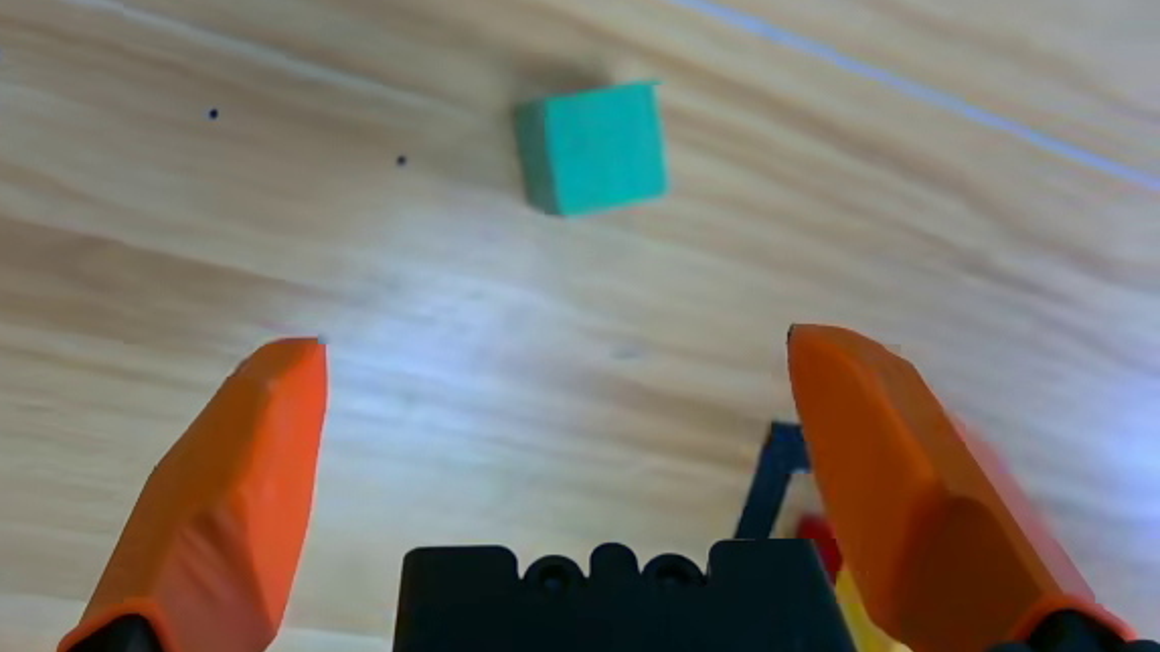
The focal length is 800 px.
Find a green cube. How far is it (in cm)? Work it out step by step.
Location: (590, 148)
Endpoints: (582, 94), (603, 209)
Span in pixels = √((603 - 582)² + (209 - 94)²) = 117 px
Physical span ≈ 3.9 cm
Depth = focal length · physical span / span in pixels = 800 · 3.9 / 117 = 26.7 cm
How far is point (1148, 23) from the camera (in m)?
0.357
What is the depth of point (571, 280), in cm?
32.1
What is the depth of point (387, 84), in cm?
28.8
